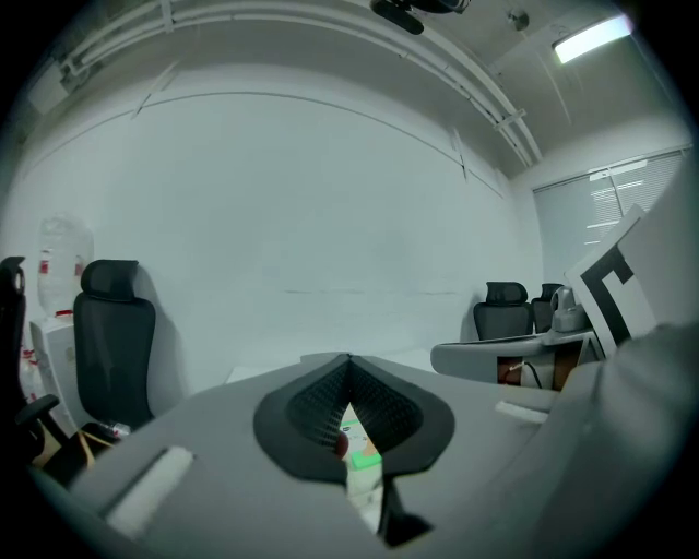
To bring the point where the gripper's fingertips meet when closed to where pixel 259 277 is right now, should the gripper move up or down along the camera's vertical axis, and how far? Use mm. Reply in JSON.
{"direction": "up", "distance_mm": 48}

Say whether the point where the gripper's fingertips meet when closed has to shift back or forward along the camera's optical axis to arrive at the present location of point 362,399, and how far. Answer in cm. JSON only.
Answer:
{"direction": "back", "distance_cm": 2.1}

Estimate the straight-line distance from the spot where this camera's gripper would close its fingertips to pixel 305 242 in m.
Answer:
0.626

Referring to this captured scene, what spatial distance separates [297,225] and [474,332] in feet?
4.710

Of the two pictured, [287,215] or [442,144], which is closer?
[287,215]

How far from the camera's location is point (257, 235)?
1.980ft

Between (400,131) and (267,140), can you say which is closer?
(267,140)

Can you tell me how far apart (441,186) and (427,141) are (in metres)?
0.423

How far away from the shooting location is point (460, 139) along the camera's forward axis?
3.994 ft

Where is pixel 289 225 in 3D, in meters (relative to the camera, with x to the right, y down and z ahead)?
(-0.250, -0.214, 0.651)

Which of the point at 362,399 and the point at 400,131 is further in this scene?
the point at 400,131

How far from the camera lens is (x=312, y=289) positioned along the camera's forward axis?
0.676 metres

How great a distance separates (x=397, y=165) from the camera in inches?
34.33

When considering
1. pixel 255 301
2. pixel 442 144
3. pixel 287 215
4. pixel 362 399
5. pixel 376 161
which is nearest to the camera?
pixel 362 399

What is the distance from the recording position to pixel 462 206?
1.086 metres

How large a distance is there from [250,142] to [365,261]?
0.808 metres

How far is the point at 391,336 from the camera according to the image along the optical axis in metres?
0.801

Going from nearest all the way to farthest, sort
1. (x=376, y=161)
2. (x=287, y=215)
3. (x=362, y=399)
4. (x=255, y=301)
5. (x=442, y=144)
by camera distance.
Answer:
1. (x=362, y=399)
2. (x=255, y=301)
3. (x=287, y=215)
4. (x=376, y=161)
5. (x=442, y=144)

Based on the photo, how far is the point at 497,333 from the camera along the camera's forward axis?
871 mm

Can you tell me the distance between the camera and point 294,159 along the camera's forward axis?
0.661 meters

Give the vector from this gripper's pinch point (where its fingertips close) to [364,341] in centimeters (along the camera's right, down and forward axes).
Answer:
(6.1, 25.3, 63.6)

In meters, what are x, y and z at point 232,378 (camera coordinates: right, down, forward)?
(-0.414, 0.360, 0.453)

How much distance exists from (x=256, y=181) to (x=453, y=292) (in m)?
1.274

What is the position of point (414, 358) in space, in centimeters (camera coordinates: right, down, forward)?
(31.9, 40.6, 73.2)

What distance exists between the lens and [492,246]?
1.238 metres

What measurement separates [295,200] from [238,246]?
12.06 inches

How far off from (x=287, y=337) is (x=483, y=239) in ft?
5.300
